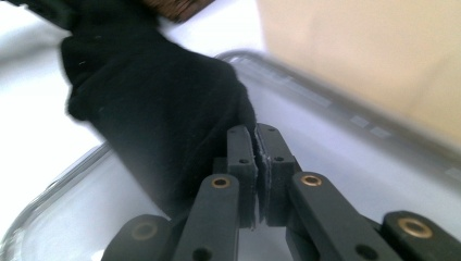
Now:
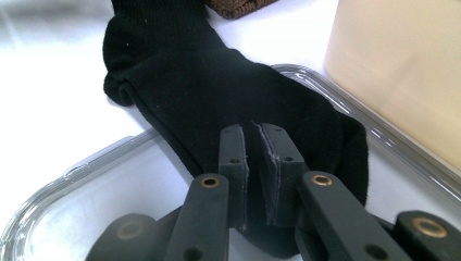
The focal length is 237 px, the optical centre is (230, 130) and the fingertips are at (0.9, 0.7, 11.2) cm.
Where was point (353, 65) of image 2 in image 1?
[282, 36]
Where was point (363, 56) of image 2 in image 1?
[284, 25]
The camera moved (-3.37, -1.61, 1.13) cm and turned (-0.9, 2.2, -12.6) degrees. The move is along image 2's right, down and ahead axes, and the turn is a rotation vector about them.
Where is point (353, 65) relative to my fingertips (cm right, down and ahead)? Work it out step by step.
Same point in image 1: (282, 36)
Lens distortion: small
Without the rotation = (282, 36) rotated by (0.9, -2.2, 12.6) degrees = (292, 45)
Shift in x = 292 - 353 = -61 px
Pixels from centre = 292 - 230 = 62 px
Depth = (focal length * move right - pixels from centre * move ahead) / shift = (237 * (-3.37) - 62 * 1.13) / (-61) = (-798.69 - 70.06) / (-61) = -868.75 / (-61) = 14.2 cm
Right of the camera = (x - centre x) * depth / focal length = (353 - 230) * 14.2 / 237 = 7.4 cm
Down from the camera = (y - centre y) * depth / focal length = (65 - 130) * 14.2 / 237 = -3.9 cm
From the fingertips = (right, down, depth) - fingertips = (7.4, -3.9, 14.2) - (0.9, 0.7, 11.2) = (6.5, -4.6, 3.0) cm
Would closing now pinch that exact spot? no
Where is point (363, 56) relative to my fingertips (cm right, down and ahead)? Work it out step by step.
Same point in image 1: (284, 25)
Lens distortion: small
Without the rotation = (284, 25) rotated by (0.9, -2.2, 12.6) degrees = (297, 35)
Shift in x = 297 - 363 = -66 px
Pixels from centre = 297 - 230 = 67 px
Depth = (focal length * move right - pixels from centre * move ahead) / shift = (237 * (-3.37) - 67 * 1.13) / (-66) = (-798.69 - 75.71) / (-66) = -874.4 / (-66) = 13.2 cm
Right of the camera = (x - centre x) * depth / focal length = (363 - 230) * 13.2 / 237 = 7.4 cm
Down from the camera = (y - centre y) * depth / focal length = (56 - 130) * 13.2 / 237 = -4.1 cm
From the fingertips = (right, down, depth) - fingertips = (7.4, -4.1, 13.2) - (0.9, 0.7, 11.2) = (6.5, -4.8, 2.0) cm
Would closing now pinch that exact spot? no
